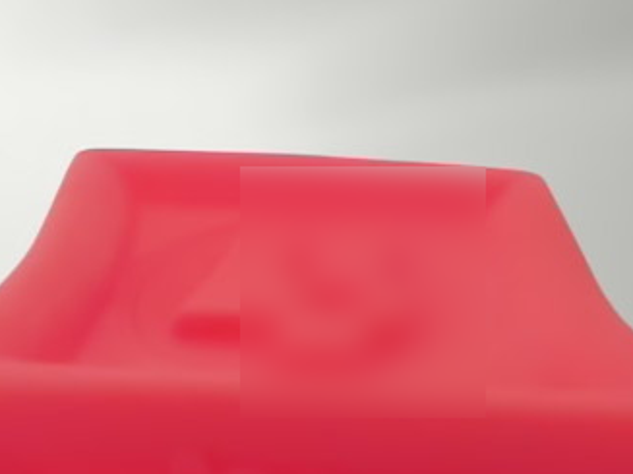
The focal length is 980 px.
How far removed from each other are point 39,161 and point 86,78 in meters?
0.027

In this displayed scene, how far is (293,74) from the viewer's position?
255 mm

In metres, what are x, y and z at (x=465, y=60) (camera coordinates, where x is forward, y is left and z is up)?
(0.253, -0.039, 0.046)

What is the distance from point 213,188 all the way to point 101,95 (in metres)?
0.170

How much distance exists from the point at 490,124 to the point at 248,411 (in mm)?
202

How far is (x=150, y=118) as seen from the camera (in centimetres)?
26.0

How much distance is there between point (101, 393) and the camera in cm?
6.8

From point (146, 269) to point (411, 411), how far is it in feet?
0.093

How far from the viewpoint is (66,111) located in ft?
0.851

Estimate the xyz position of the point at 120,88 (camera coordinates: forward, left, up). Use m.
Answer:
(0.257, 0.052, 0.039)

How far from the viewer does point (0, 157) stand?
0.265m

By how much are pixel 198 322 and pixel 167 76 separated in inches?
7.36

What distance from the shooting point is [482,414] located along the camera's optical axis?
69 mm

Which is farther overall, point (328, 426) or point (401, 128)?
point (401, 128)

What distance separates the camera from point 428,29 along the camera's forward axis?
0.250 metres

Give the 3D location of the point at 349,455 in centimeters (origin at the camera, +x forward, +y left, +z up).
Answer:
(7.0, -0.2, -1.5)

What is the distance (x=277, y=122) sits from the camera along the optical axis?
26.0 centimetres

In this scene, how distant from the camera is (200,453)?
0.070 metres

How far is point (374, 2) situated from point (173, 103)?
2.34 inches
